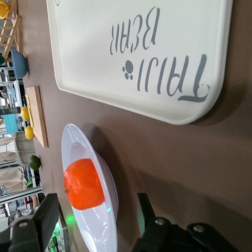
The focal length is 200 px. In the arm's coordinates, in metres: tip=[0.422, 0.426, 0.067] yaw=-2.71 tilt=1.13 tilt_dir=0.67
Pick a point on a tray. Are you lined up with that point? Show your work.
Tray: at (151, 58)
Spot straight below the gripper: (161, 179)
Error right in the image ≈ -0.020 m
Error up in the image ≈ 0.109 m
Image right, in the arm's axes = (cos(yaw), sin(yaw)) = (cos(-2.71), sin(-2.71)) = (-0.908, -0.418)
Image up, in the arm's axes = (-sin(yaw), cos(yaw)) = (0.418, -0.908)
Move = error right × image right + error up × image up = -0.020 × (-0.908, -0.418) + 0.109 × (0.418, -0.908) = (0.064, -0.091) m
New position = tip + move = (0.422, 0.426) + (0.064, -0.091) = (0.486, 0.335) m
Distance to move = √(0.064² + (-0.091)²) = 0.111 m
Lined up (within 0.02 m)? 0.111 ≥ 0.02, so no
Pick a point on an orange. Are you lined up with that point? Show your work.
Orange: at (83, 184)
Spot straight below the gripper: (161, 179)
Error right in the image ≈ -0.104 m
Error up in the image ≈ -0.056 m
Image right, in the arm's axes = (cos(yaw), sin(yaw)) = (cos(-2.71), sin(-2.71)) = (-0.908, -0.418)
Image up, in the arm's axes = (-sin(yaw), cos(yaw)) = (0.418, -0.908)
Move = error right × image right + error up × image up = -0.104 × (-0.908, -0.418) + (-0.056) × (0.418, -0.908) = (0.071, 0.094) m
New position = tip + move = (0.422, 0.426) + (0.071, 0.094) = (0.493, 0.520) m
Distance to move = √(0.071² + 0.094²) = 0.118 m
Lined up (within 0.02 m)? 0.118 ≥ 0.02, so no
